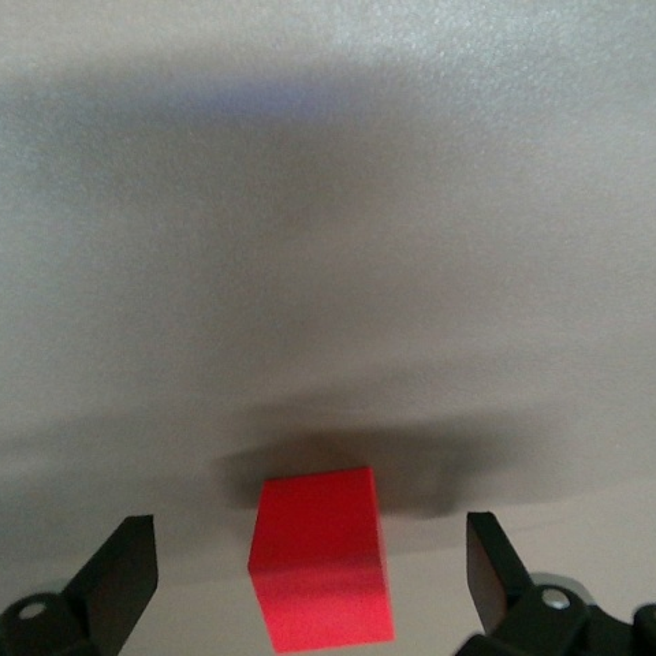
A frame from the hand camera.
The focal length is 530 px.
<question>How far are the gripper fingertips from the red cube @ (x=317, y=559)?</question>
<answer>2.9cm, roughly.</answer>
